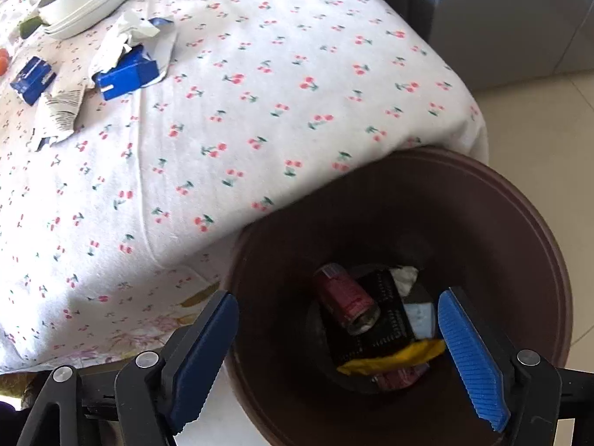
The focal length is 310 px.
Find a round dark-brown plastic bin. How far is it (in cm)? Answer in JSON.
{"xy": [536, 222], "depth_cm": 20.4}
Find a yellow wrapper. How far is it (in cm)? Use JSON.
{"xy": [397, 354], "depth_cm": 31.8}
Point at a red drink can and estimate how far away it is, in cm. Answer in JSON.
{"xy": [346, 295], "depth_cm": 33.8}
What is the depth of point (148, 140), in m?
0.201
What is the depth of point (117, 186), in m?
0.184
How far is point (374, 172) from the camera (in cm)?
24.1
